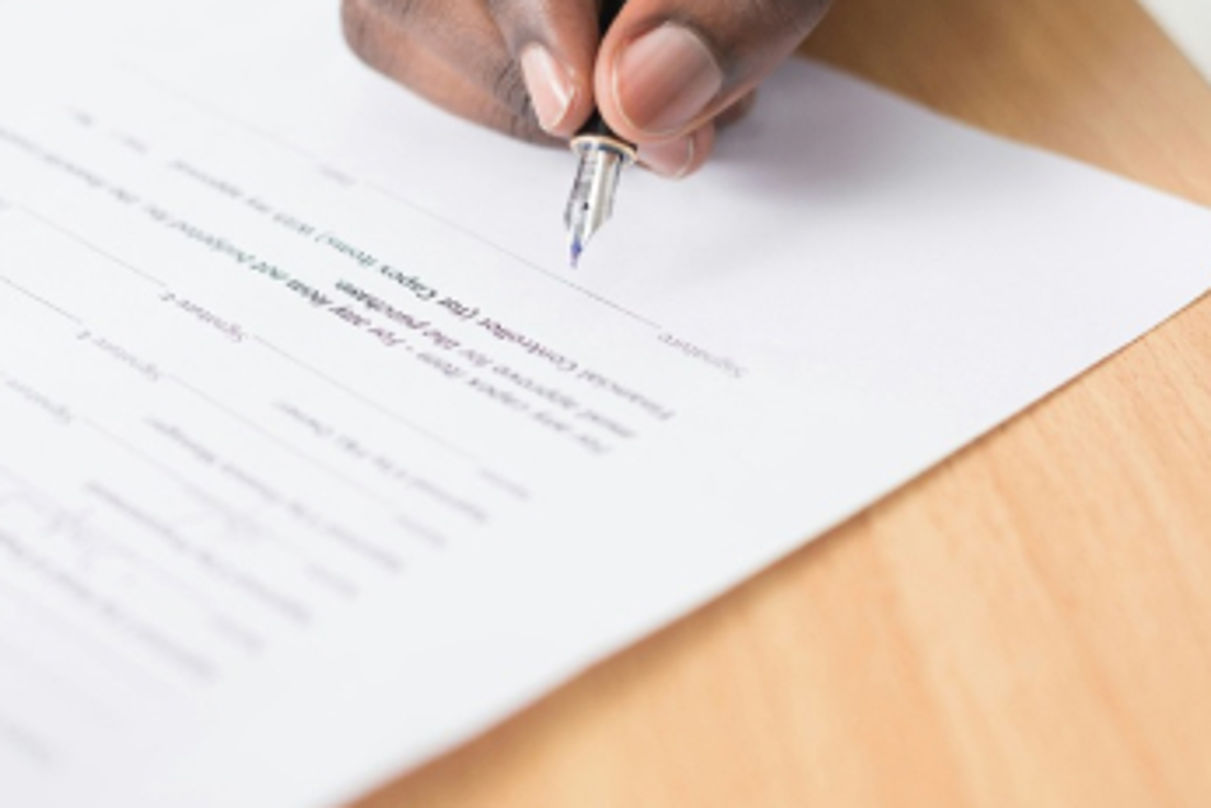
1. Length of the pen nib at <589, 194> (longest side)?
~0.8 inches
